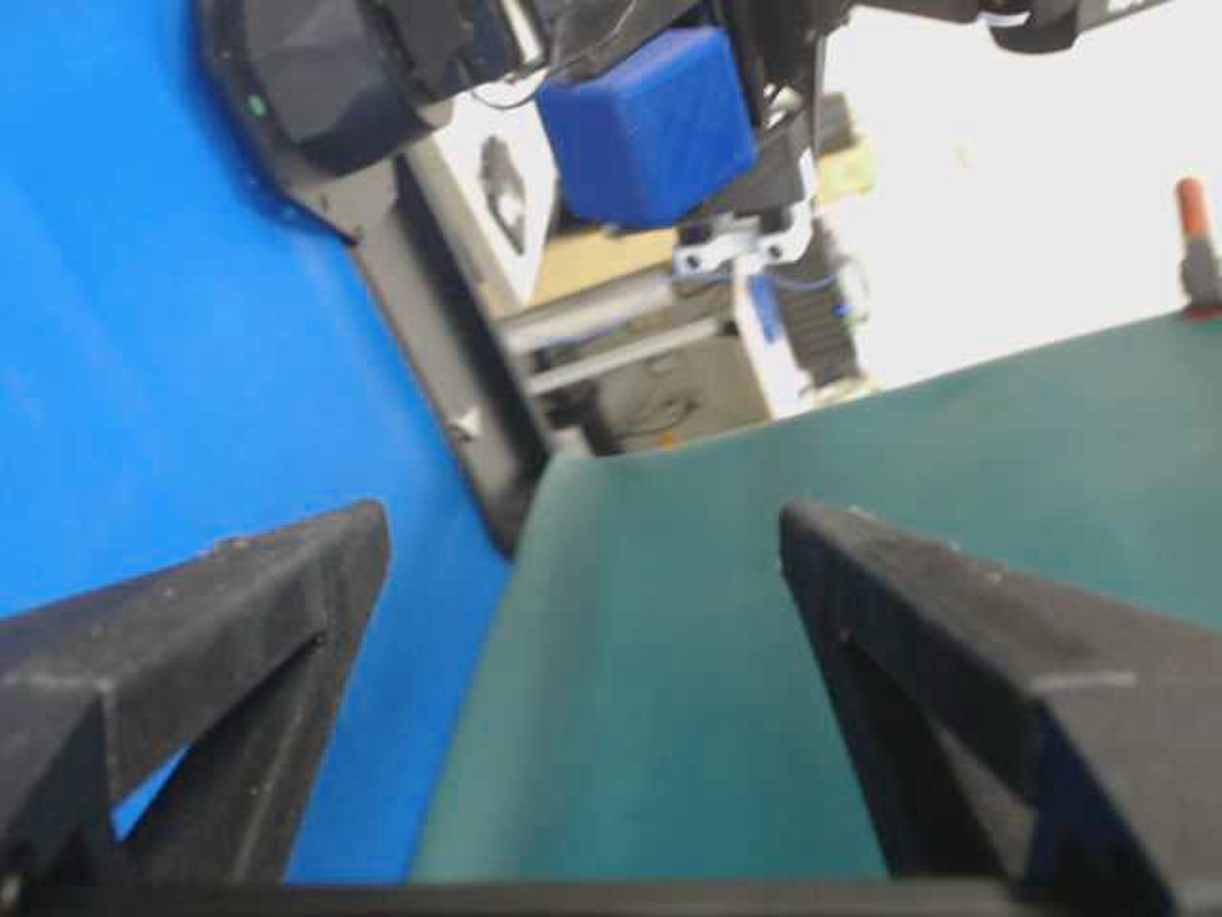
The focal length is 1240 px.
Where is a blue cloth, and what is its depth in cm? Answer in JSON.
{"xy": [205, 381], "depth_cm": 61.3}
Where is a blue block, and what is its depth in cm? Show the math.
Pixel: (652, 138)
Edge pixels: (557, 159), (745, 106)
Apparent size = √((745 - 557)² + (159 - 106)²) = 195 px
Real size ≈ 5.3 cm
Distance = focal length × real size / apparent size = 1240 × 5.3 / 195 = 33.7 cm
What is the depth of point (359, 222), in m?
0.776
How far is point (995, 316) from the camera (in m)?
2.908
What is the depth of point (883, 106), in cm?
275.5
